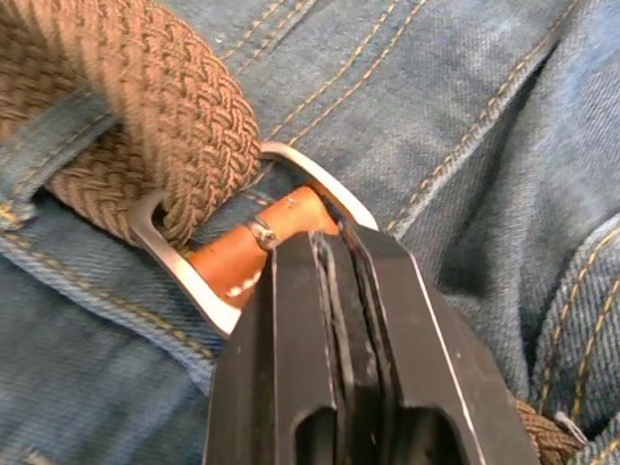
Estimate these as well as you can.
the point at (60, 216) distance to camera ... 11.9 cm.
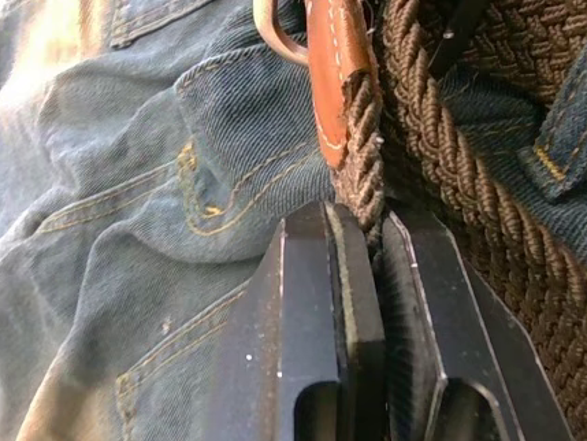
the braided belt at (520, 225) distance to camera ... 8.7 cm.
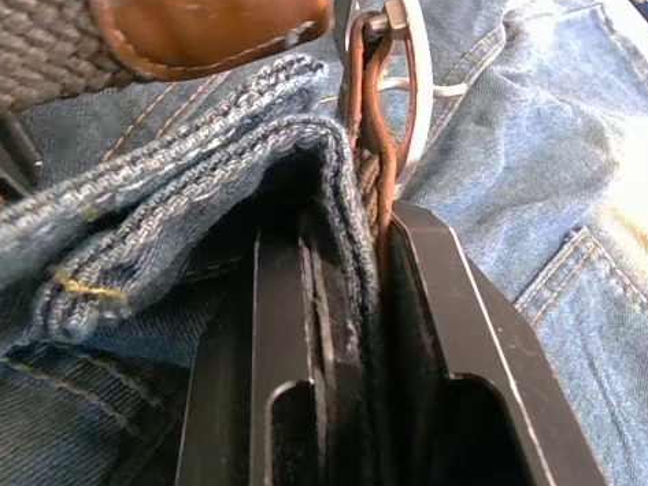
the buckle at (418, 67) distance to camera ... 8.3 cm.
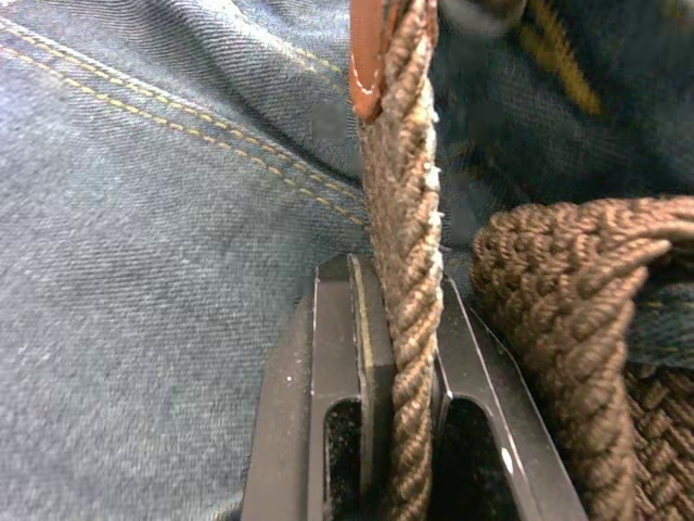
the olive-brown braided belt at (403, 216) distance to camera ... 5.7 cm.
